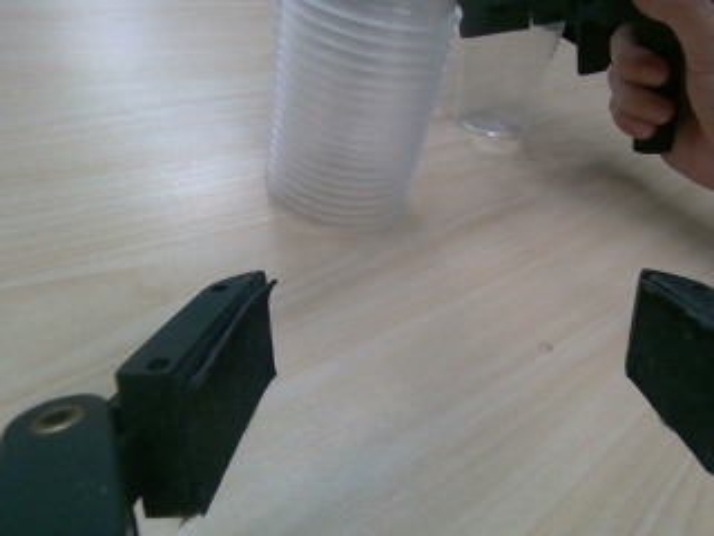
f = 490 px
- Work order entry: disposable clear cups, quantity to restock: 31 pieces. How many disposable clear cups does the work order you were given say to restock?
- 31 pieces
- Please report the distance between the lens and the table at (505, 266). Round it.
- Roughly 0.23 metres from the viewpoint.
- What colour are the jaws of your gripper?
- Black
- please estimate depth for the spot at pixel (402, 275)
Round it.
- 0.21 metres.
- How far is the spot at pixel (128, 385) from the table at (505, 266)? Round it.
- My estimate is 0.19 metres.
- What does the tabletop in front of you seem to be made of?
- It seems to be made of light wood or a wood-look laminate.
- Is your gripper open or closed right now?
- Open
